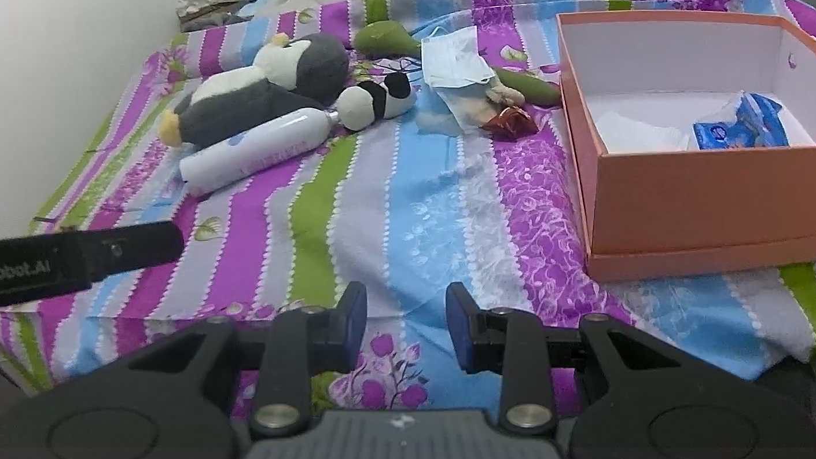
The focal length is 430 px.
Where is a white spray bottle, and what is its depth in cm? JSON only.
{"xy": [256, 155], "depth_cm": 54.9}
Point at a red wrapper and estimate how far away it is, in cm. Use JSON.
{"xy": [507, 120], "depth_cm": 49.2}
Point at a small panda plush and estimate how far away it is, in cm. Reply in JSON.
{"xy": [377, 103], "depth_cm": 56.3}
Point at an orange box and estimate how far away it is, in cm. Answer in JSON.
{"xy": [721, 191], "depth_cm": 23.5}
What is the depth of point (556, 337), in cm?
8.7
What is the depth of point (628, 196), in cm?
25.7
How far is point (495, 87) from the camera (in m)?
0.533
